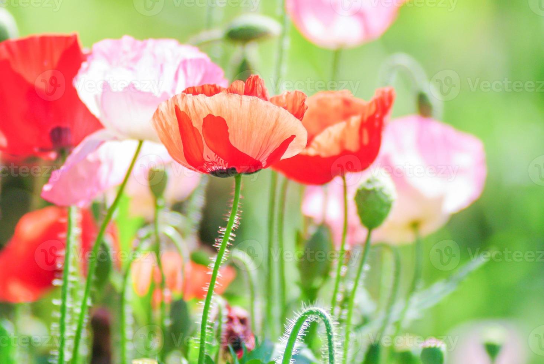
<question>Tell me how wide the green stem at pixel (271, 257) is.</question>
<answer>Width-wise, the green stem at pixel (271, 257) comes in at 0.3 centimetres.</answer>
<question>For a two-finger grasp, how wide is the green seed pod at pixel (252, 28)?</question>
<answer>The green seed pod at pixel (252, 28) is approximately 1.5 centimetres in width.</answer>
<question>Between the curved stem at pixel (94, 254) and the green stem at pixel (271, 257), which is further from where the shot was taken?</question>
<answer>Ranking the green stem at pixel (271, 257) and the curved stem at pixel (94, 254) by depth, the farther comes out as the green stem.</answer>
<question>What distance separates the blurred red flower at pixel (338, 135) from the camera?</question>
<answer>The z-distance from the camera to the blurred red flower at pixel (338, 135) is 42.9 centimetres.</answer>
